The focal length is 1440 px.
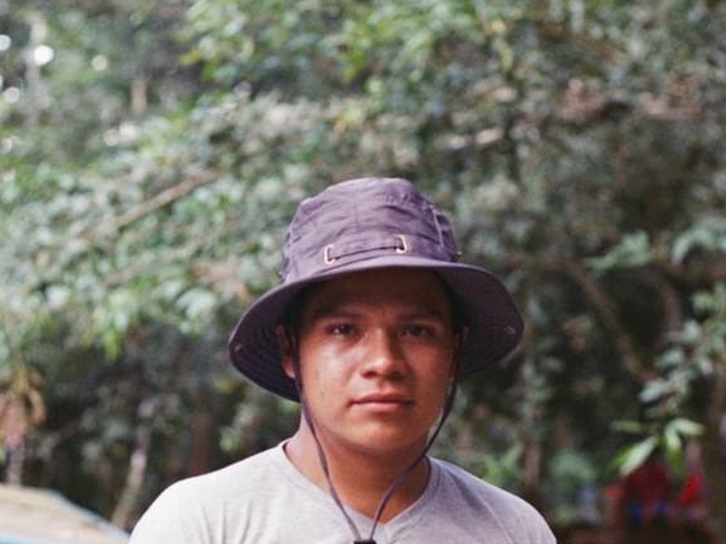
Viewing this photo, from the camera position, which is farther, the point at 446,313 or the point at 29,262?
the point at 29,262

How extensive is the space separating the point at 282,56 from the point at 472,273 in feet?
17.4

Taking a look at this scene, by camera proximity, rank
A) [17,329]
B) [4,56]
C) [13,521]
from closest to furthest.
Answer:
[13,521], [17,329], [4,56]

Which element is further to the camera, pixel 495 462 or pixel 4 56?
pixel 4 56

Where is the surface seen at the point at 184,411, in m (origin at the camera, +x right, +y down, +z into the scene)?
(-1.65, 1.29, 13.28)

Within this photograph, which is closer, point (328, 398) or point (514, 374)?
point (328, 398)

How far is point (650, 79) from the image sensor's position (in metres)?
6.78

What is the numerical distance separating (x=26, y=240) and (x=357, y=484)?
4.80 m

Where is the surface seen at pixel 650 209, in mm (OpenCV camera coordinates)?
(2212, -482, 11104)

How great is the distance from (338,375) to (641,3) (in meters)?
7.18

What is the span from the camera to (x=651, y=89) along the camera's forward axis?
677 centimetres

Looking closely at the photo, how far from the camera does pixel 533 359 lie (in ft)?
30.6

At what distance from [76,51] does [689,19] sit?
10.9 m

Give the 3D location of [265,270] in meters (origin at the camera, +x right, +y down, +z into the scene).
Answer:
(-0.42, -0.01, 6.22)

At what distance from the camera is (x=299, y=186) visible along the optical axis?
6631 millimetres

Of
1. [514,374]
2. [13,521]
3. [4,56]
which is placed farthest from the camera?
[4,56]

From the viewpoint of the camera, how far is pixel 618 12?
25.1ft

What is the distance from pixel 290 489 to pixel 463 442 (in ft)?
22.0

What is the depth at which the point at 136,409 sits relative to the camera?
13.9 meters

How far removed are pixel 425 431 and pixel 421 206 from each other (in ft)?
1.07

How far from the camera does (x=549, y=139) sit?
6.83 meters

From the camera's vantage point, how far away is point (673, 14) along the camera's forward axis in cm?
730

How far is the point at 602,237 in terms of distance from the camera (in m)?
10.3
